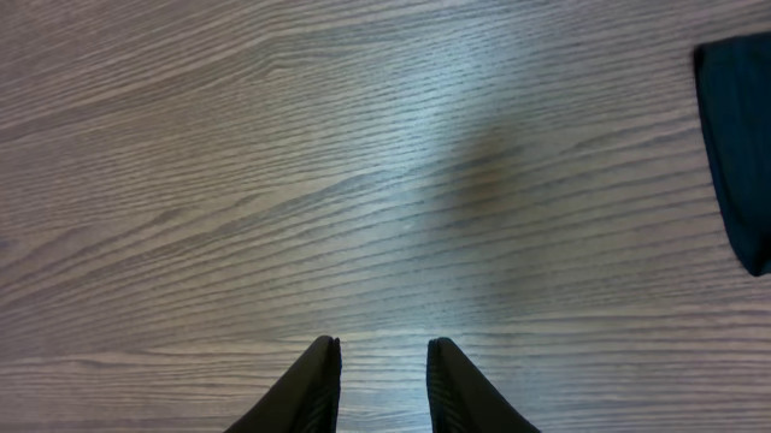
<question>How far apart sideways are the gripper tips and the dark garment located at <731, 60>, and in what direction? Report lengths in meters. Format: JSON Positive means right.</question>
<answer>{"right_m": 0.189}</answer>
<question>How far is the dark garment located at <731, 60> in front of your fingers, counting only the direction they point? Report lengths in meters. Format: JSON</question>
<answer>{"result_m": 0.156}</answer>
